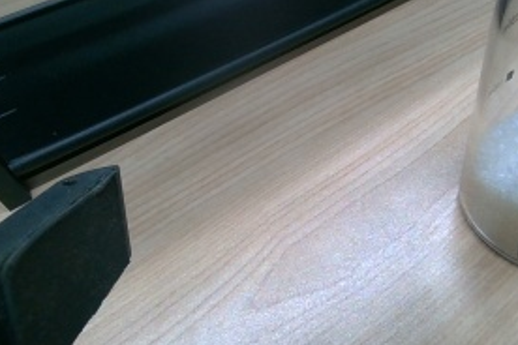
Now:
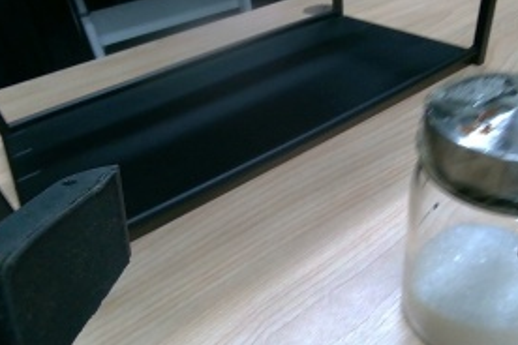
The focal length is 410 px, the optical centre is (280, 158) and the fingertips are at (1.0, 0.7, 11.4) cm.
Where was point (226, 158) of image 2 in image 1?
[224, 55]
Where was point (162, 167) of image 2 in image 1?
[148, 68]
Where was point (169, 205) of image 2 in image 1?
[158, 107]
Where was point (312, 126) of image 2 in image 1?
[330, 15]
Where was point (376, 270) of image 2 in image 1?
[421, 169]
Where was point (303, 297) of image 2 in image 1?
[328, 202]
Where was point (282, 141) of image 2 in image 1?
[286, 33]
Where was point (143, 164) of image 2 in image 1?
[129, 62]
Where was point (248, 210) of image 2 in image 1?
[255, 109]
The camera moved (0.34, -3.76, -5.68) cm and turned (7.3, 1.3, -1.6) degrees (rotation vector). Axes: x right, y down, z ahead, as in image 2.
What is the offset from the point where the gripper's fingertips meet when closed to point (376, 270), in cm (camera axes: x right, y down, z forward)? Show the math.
In image 1: (421, 169)
Lens distortion: small
Without the rotation = (421, 169) rotated by (-7.3, -1.3, 1.6) degrees = (411, 225)
Parallax in y = 225 - 270 = -45 px
Pixels from centre = 225 - 158 = 67 px
Depth = (focal length × move down - pixels from centre × move ahead) / parallax = (410 × (-3.76) - 67 × (-5.68)) / (-45) = (-1541.6 - (-380.56)) / (-45) = -1161.04 / (-45) = 25.8 cm
Right of the camera = (x - centre x) × depth / focal length = (376 - 280) × 25.8 / 410 = 6.0 cm
Down from the camera = (y - centre y) × depth / focal length = (270 - 158) × 25.8 / 410 = 7.0 cm
Offset = (right, down, depth) - fingertips = (6.0, 7.0, 25.8) - (1.0, 0.7, 11.4) = (5.0, 6.3, 14.4) cm
Would the fingertips close on that exact spot? no
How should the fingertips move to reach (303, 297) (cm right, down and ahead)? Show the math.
In image 1: (328, 202)
Lens distortion: small
Without the rotation = (328, 202) rotated by (-7.3, -1.3, 1.6) degrees = (318, 257)
Parallax in y = 257 - 297 = -40 px
Pixels from centre = 257 - 158 = 99 px
Depth = (focal length × move down - pixels from centre × move ahead) / parallax = (410 × (-3.76) - 99 × (-5.68)) / (-40) = (-1541.6 - (-562.32)) / (-40) = -979.28 / (-40) = 24.5 cm
Right of the camera = (x - centre x) × depth / focal length = (303 - 280) × 24.5 / 410 = 1.4 cm
Down from the camera = (y - centre y) × depth / focal length = (297 - 158) × 24.5 / 410 = 8.3 cm
Offset = (right, down, depth) - fingertips = (1.4, 8.3, 24.5) - (1.0, 0.7, 11.4) = (0.4, 7.6, 13.1) cm
Would the fingertips close on that exact spot? no
